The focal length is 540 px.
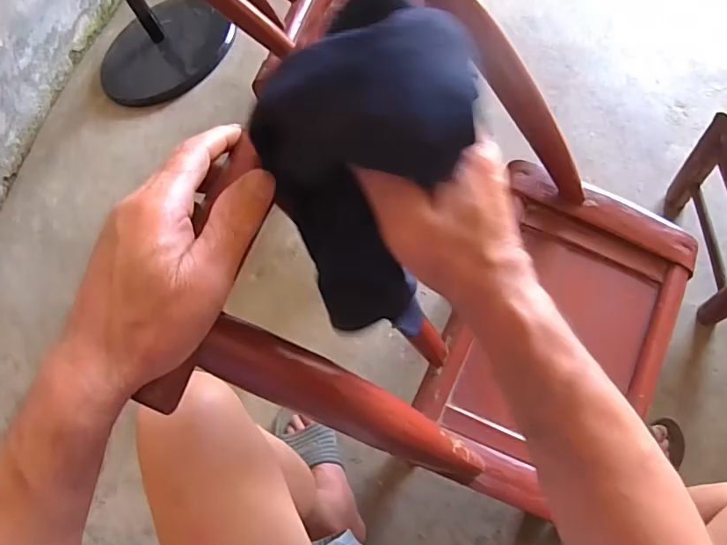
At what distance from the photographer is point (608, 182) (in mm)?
947

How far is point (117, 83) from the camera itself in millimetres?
1145

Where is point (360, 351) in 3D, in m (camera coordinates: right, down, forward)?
(-0.005, 0.132, 0.898)

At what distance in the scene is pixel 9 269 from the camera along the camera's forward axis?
1056mm

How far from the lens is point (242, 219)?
0.25m

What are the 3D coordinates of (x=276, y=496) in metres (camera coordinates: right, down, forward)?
(-0.077, 0.195, 0.441)

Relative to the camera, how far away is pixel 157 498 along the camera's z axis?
39.5 centimetres

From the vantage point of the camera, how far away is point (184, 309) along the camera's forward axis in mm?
229

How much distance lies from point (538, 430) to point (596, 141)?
85.9 centimetres

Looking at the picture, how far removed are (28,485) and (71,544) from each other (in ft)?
0.17

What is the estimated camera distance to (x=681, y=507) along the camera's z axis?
228 mm

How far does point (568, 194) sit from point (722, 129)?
34.9cm

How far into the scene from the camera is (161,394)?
0.26 meters

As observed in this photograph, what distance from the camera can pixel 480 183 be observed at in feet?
0.83

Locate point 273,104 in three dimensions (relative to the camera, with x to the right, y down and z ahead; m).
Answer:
(-0.039, -0.076, 0.230)
